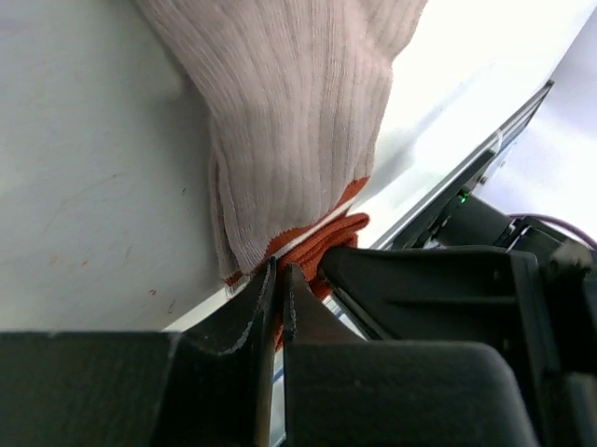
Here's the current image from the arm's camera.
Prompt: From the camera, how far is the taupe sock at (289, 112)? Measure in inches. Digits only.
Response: 3.5

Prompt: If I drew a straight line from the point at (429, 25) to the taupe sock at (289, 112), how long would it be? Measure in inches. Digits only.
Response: 3.4

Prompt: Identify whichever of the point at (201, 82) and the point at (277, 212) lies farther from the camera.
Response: point at (277, 212)

